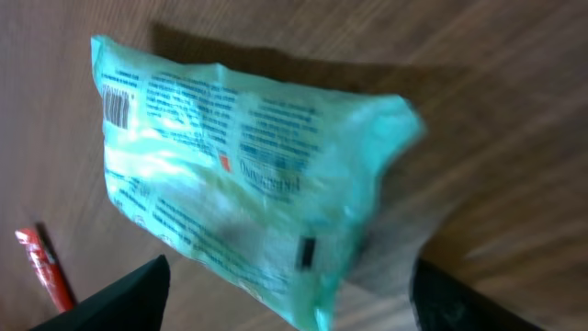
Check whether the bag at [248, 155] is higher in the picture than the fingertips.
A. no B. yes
B
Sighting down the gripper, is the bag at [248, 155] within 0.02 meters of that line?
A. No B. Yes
A
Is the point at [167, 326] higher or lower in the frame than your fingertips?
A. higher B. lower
B
